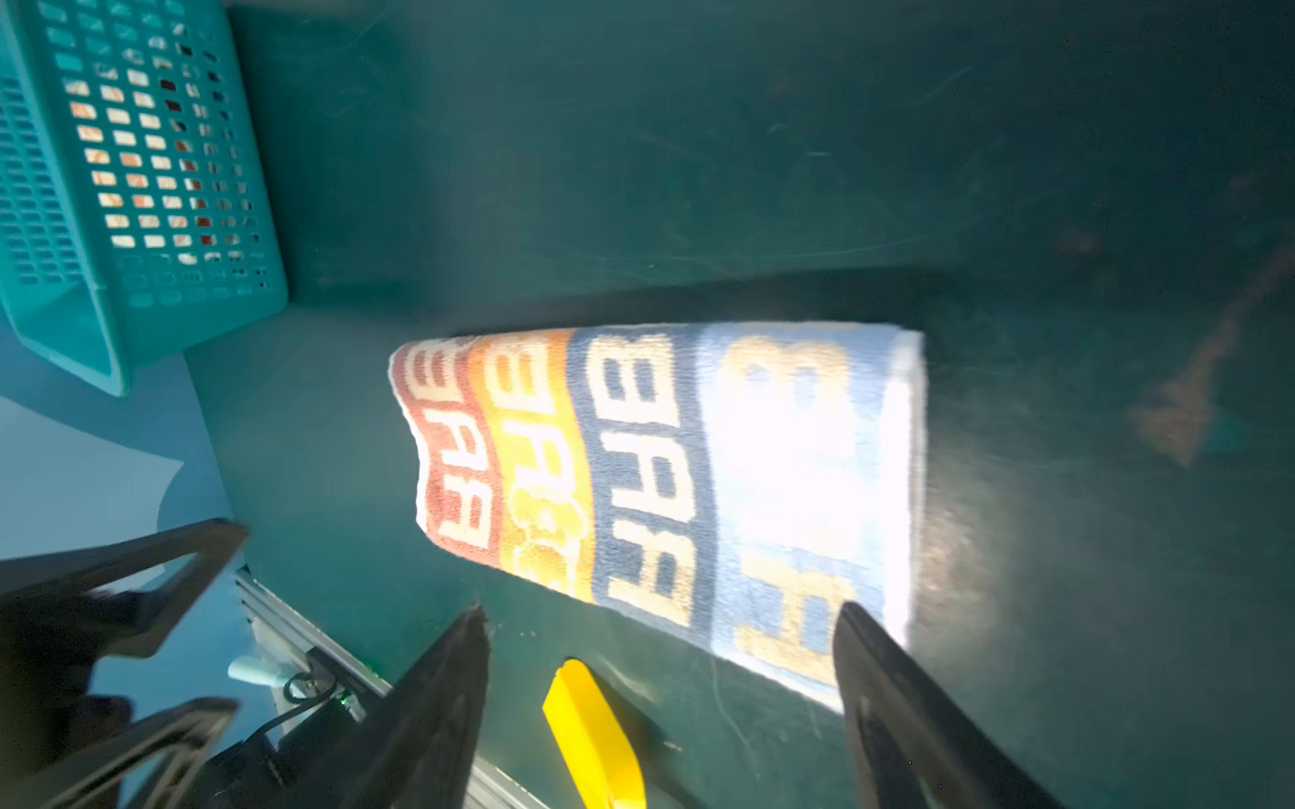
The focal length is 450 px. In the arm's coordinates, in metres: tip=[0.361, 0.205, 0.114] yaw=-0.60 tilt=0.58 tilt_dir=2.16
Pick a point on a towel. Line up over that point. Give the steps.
Towel: at (685, 473)
Where the gripper would land: (760, 477)
Offset right in the image: about -0.030 m
Offset up in the image: about -0.006 m
Image right, in the arm's axes = (cos(yaw), sin(yaw)) = (cos(-0.60), sin(-0.60)) = (0.825, -0.565)
Image up, in the arm's axes = (-sin(yaw), cos(yaw)) = (0.565, 0.825)
Move = offset right * image right + offset up * image up = -0.030 * (0.825, -0.565) + (-0.006) * (0.565, 0.825) = (-0.028, 0.012) m
Goal = tip + move = (0.361, 0.205) + (-0.028, 0.012) = (0.333, 0.217) m
Length of the move = sqrt((-0.028)^2 + 0.012^2) = 0.030 m
Lined up already (within 0.02 m)? 0.030 >= 0.02, so no
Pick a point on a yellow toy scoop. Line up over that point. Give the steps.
Yellow toy scoop: at (595, 748)
Where the gripper would land: (760, 477)
Offset right in the image: about -0.082 m
Offset up in the image: about -0.177 m
Image right, in the arm's axes = (cos(yaw), sin(yaw)) = (cos(-0.60), sin(-0.60)) = (0.825, -0.565)
Image up, in the arm's axes = (-sin(yaw), cos(yaw)) = (0.565, 0.825)
Move = offset right * image right + offset up * image up = -0.082 * (0.825, -0.565) + (-0.177) * (0.565, 0.825) = (-0.168, -0.100) m
Goal = tip + move = (0.361, 0.205) + (-0.168, -0.100) = (0.193, 0.105) m
Length of the move = sqrt((-0.168)^2 + (-0.100)^2) = 0.196 m
Lined up already (within 0.02 m)? 0.196 >= 0.02, so no
